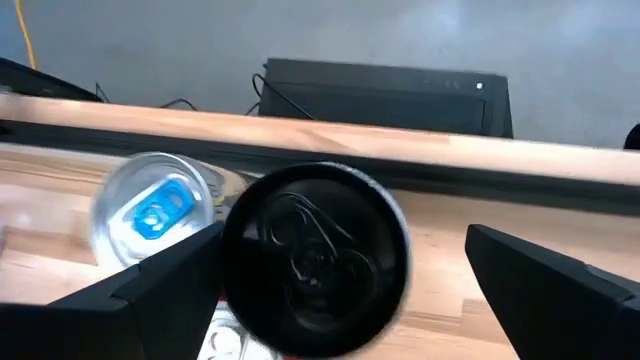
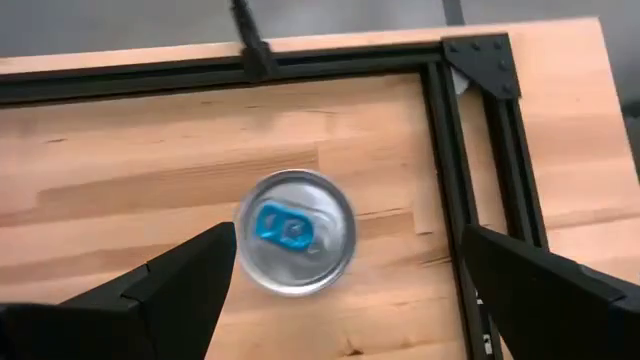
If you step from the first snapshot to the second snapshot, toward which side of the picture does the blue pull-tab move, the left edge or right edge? right edge
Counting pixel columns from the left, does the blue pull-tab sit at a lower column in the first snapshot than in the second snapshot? yes
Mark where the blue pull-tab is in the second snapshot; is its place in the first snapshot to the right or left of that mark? left
